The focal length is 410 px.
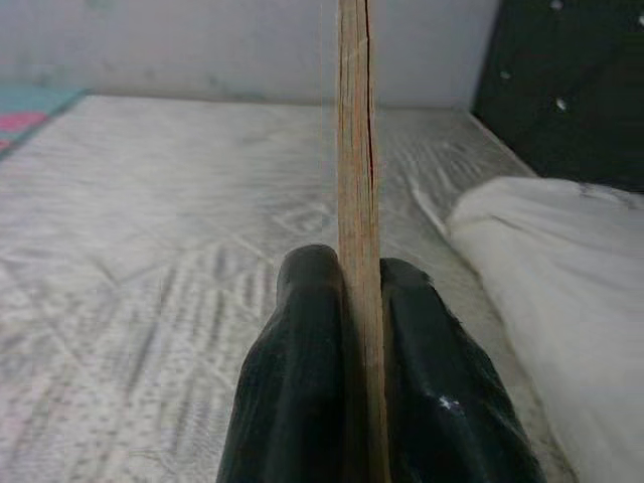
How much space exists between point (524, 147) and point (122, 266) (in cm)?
96.2

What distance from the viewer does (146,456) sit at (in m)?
0.406

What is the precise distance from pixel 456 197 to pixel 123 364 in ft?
2.297

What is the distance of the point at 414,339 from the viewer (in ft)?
0.212

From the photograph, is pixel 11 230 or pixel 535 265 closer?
pixel 535 265

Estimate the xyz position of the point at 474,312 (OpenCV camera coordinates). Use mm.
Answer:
(222, 108, 613)

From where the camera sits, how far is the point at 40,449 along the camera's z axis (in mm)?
406

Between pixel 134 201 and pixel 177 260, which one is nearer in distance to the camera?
pixel 177 260

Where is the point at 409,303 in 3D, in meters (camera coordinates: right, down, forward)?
(0.015, 0.011, 0.072)

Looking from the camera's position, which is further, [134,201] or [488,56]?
[488,56]

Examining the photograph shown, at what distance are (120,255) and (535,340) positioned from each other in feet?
1.985

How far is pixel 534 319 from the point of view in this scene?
47.5 centimetres

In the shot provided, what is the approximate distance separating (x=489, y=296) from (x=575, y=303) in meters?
0.152

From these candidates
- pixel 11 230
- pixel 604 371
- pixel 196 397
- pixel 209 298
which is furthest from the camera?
pixel 11 230

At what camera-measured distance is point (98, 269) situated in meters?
0.623

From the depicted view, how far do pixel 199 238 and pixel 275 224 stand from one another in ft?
0.445

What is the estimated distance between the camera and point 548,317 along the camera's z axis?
1.511 ft

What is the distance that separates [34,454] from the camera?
1.319 feet

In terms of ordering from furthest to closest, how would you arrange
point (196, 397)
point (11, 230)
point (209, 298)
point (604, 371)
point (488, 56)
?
point (488, 56) → point (11, 230) → point (209, 298) → point (196, 397) → point (604, 371)

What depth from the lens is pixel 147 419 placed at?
436 mm

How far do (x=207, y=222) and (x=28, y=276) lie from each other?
277 millimetres

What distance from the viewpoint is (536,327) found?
467mm

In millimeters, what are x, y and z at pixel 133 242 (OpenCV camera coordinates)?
(-322, 3, 681)
